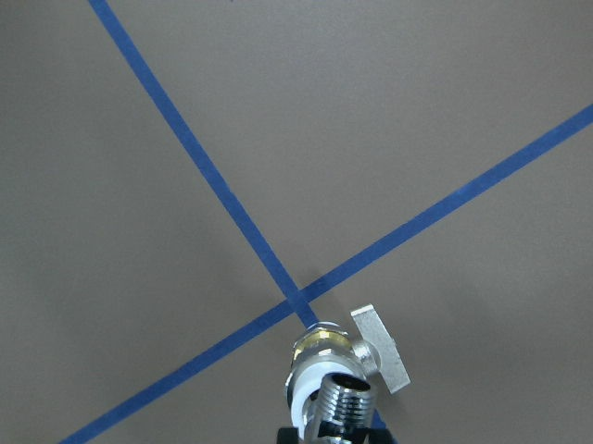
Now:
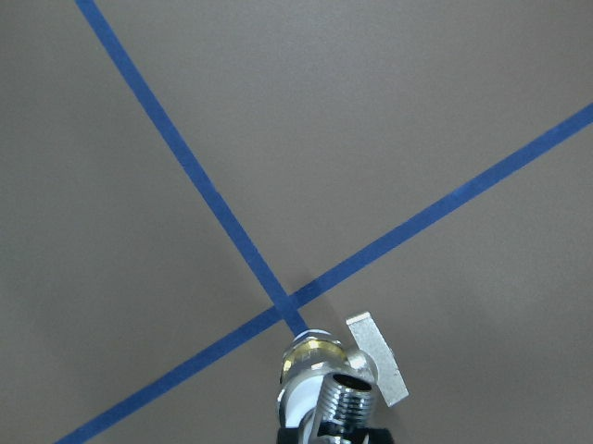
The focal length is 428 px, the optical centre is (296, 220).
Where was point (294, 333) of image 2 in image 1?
[305, 325]
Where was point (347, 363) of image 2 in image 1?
[352, 351]
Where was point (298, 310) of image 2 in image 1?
[309, 303]
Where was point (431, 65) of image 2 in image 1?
[435, 70]
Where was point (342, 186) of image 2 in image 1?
[350, 186]
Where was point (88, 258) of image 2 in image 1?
[112, 255]
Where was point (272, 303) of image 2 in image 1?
[285, 298]
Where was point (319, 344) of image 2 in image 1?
[327, 334]
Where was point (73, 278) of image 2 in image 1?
[98, 275]
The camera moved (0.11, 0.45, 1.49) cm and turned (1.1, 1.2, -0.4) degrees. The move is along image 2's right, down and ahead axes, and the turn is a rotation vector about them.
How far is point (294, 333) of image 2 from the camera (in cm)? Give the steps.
Same point in image 1: (305, 325)
Lens distortion: small
Without the rotation = (305, 325) rotated by (-1.1, -1.2, 0.4) degrees = (295, 334)
Disparity in x = 295 - 294 = 1 px, too small to triangulate
Depth by eye: about 26.2 cm
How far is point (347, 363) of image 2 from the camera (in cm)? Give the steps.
Same point in image 1: (352, 351)
Lens distortion: small
Without the rotation = (352, 351) rotated by (-1.1, -1.2, 0.4) degrees = (342, 360)
Disparity in x = 342 - 347 = -5 px, too small to triangulate
Depth by eye: about 21.0 cm
